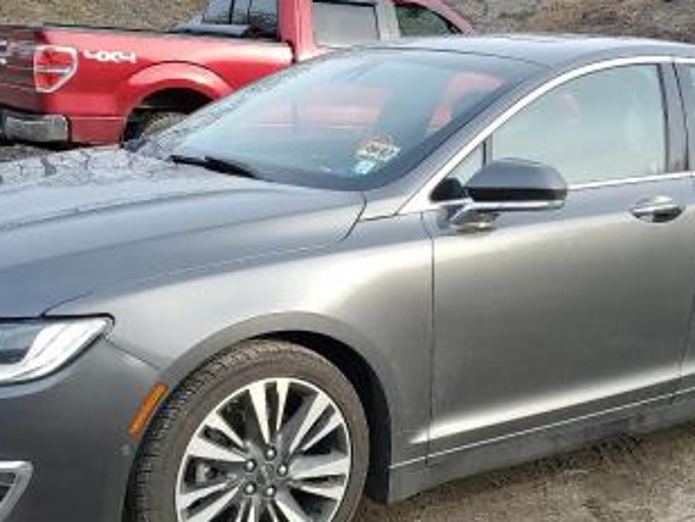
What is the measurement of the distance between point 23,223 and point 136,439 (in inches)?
30.9

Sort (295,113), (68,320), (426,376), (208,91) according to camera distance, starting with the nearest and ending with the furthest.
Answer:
(68,320) → (426,376) → (295,113) → (208,91)

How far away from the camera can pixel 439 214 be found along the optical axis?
358 cm

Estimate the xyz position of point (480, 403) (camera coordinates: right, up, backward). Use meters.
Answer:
(0.42, -0.45, -3.66)

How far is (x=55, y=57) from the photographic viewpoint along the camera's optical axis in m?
9.14

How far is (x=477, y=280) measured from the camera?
3.59m

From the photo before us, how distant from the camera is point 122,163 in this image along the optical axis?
4219 millimetres

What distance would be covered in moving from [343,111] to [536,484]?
5.00 feet

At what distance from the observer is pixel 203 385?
3093 mm

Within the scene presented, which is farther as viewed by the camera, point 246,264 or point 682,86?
point 682,86

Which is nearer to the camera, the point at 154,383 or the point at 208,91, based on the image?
the point at 154,383

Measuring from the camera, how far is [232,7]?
11327 mm

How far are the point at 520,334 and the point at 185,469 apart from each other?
1.20 metres

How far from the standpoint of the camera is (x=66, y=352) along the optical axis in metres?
2.93

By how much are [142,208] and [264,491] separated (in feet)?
3.01

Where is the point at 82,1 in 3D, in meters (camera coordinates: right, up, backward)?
(-6.49, 6.32, -28.77)

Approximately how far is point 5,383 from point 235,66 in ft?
24.0

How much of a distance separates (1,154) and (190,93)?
3.39 metres

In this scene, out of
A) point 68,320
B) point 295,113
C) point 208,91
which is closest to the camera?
point 68,320

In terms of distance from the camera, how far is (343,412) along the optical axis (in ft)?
11.1

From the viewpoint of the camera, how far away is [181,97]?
983 centimetres

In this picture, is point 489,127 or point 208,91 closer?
point 489,127

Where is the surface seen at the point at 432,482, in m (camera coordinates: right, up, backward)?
(0.27, -0.70, -3.64)
